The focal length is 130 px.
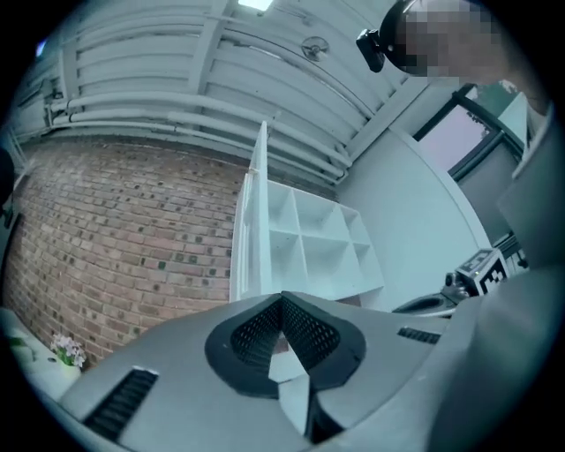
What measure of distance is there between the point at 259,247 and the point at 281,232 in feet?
1.37

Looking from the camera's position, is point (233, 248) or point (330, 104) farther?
point (330, 104)

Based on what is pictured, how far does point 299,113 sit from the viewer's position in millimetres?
1189

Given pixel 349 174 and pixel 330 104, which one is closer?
pixel 330 104

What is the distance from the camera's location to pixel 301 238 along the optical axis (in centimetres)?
64.5

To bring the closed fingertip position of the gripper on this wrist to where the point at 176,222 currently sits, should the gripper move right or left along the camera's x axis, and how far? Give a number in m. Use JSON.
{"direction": "left", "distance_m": 0.656}

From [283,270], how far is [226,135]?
4.051 ft

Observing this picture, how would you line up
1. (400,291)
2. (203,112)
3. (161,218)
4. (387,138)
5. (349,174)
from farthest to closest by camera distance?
1. (349,174)
2. (387,138)
3. (203,112)
4. (400,291)
5. (161,218)

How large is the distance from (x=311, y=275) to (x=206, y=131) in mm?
1485

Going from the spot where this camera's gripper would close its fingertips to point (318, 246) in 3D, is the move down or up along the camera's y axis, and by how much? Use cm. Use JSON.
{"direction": "down", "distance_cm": 8.3}

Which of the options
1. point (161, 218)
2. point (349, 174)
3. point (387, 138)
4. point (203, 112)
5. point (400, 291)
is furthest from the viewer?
point (349, 174)

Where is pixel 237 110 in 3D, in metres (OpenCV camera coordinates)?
(-0.360, -0.909, 0.829)

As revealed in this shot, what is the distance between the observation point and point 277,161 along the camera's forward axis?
4.423 ft

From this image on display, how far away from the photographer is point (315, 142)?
1.13m

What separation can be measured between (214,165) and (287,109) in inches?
37.71

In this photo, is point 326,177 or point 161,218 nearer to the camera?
point 161,218

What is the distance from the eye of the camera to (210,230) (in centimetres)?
76.6

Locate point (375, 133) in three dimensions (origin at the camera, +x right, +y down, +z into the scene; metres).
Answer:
(1.065, -1.068, 1.180)

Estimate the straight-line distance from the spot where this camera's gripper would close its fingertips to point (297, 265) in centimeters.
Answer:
54.1

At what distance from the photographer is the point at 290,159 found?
4.327 ft

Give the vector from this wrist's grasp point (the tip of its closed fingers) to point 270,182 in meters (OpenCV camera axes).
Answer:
(-0.084, -0.309, 0.649)

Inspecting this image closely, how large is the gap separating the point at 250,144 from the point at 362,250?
1377 millimetres

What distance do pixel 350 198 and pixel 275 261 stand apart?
4.324ft

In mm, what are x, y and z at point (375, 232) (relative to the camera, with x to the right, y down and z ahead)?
(946, 71, 1213)

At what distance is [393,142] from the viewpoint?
42.05 inches

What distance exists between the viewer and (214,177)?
0.97m

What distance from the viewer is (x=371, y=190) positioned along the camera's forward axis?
1314 mm
